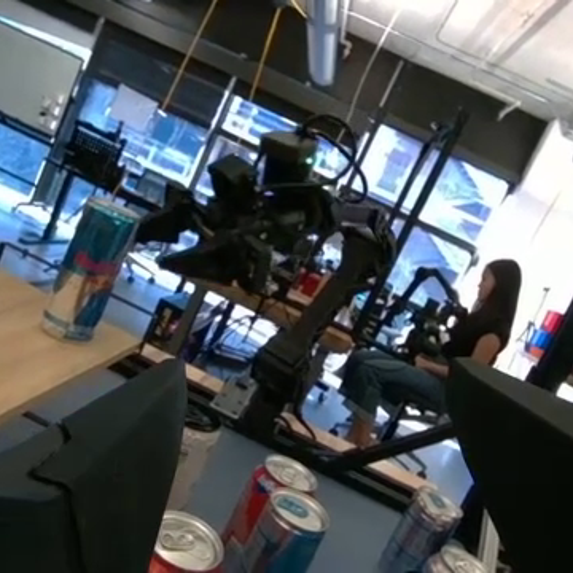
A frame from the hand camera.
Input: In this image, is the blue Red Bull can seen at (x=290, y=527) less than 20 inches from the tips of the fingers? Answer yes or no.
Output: yes
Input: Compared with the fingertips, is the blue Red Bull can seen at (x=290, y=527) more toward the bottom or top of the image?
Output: bottom
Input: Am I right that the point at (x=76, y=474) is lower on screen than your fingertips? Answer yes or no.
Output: yes
